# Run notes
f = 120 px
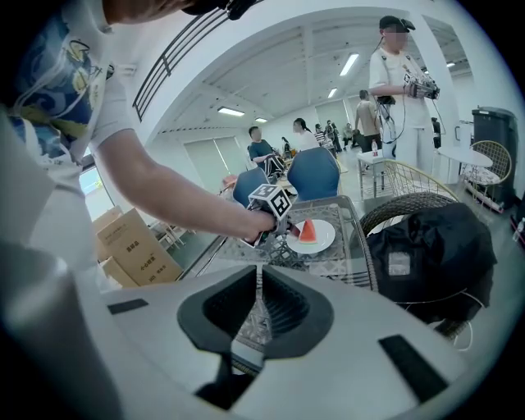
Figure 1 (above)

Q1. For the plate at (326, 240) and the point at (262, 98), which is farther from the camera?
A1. the point at (262, 98)

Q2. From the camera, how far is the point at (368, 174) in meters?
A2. 2.48 metres

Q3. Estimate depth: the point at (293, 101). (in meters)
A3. 4.28 metres

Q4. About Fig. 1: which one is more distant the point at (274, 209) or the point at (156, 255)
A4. the point at (156, 255)

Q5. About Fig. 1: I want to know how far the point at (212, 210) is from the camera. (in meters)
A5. 0.22 metres

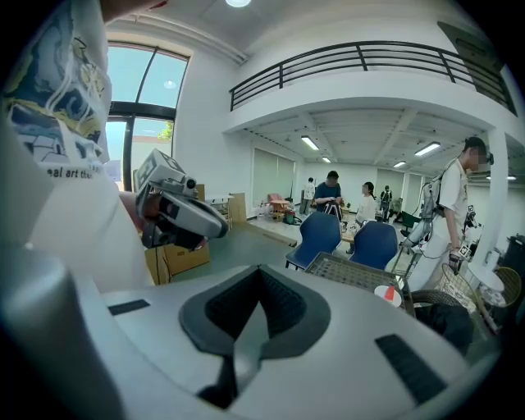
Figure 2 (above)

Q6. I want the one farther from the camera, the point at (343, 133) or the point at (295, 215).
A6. the point at (295, 215)

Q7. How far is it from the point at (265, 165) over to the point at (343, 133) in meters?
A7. 2.90 metres

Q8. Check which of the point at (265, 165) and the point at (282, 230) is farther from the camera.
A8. the point at (265, 165)

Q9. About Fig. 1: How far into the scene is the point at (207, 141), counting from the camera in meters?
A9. 4.37 metres

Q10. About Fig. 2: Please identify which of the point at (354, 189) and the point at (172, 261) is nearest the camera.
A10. the point at (172, 261)

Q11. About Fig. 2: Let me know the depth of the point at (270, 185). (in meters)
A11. 5.25 metres

